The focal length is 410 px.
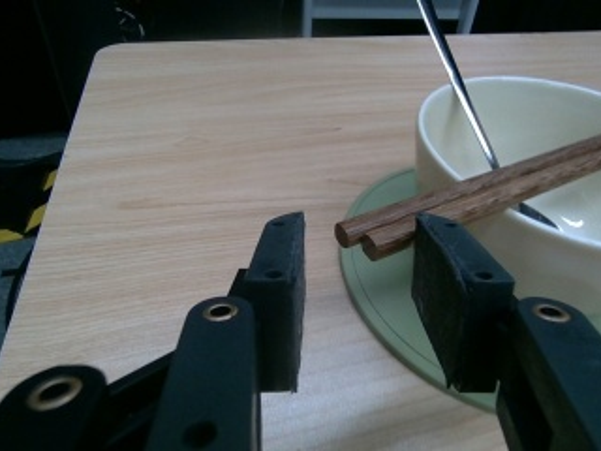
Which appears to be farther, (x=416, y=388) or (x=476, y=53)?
(x=476, y=53)

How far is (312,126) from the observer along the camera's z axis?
0.287 meters

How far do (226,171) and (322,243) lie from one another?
7.8 cm

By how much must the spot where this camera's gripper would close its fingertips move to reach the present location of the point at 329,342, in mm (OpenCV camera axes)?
(-4, 41, 53)

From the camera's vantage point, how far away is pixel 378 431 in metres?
0.141

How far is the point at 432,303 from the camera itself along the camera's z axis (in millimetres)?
88

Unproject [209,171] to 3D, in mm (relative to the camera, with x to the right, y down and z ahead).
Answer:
(-54, -32, 243)

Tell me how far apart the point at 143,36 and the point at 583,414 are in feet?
4.705

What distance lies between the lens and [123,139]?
262mm

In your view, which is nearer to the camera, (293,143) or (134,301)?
(134,301)

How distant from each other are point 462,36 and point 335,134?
0.264 meters

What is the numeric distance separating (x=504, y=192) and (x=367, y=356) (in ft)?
0.277

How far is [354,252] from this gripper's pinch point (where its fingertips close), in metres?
0.085

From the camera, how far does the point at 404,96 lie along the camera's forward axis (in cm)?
32.8

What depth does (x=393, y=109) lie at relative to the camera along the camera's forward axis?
0.311 m

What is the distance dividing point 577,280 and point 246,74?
291mm

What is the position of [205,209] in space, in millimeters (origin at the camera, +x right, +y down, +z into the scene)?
(-50, -8, 220)

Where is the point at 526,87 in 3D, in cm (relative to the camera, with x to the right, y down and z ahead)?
(11.2, -6.8, 19.5)

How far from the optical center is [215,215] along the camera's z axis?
0.711ft

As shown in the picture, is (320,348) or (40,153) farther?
(40,153)

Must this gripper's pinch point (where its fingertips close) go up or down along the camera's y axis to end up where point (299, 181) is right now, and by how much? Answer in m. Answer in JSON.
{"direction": "up", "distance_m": 0.033}

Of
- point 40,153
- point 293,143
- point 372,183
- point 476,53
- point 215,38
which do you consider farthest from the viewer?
point 215,38

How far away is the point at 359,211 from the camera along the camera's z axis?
217 millimetres

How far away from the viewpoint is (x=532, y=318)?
64 mm

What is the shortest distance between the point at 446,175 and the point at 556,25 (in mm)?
2012

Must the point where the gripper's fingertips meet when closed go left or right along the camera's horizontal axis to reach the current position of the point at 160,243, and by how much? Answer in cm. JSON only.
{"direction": "left", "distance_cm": 8.4}

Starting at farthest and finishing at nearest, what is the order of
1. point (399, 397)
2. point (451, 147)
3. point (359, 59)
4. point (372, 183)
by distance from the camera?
point (359, 59) > point (372, 183) > point (451, 147) > point (399, 397)
